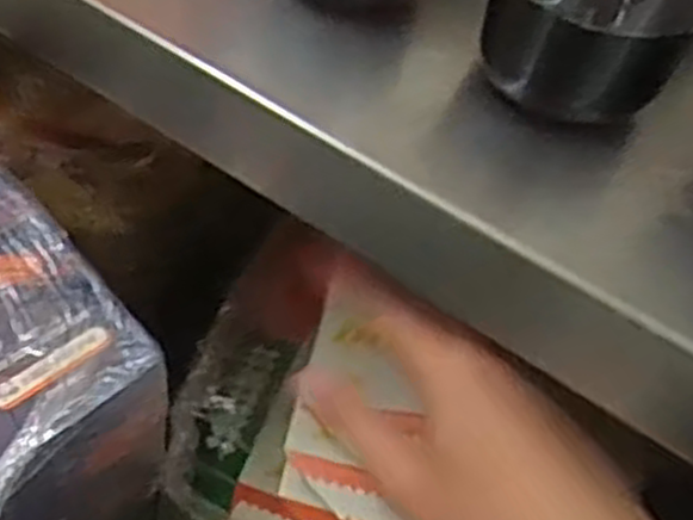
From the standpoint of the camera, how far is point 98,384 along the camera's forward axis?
1.170ft

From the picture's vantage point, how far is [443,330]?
1.062 feet

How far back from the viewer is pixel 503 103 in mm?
340

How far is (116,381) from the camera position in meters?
0.359

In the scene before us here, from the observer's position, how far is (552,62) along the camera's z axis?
1.067ft

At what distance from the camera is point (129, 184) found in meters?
0.583

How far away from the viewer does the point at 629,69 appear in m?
0.317

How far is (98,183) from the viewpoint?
577 millimetres

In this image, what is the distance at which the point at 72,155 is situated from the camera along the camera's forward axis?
1.891 feet
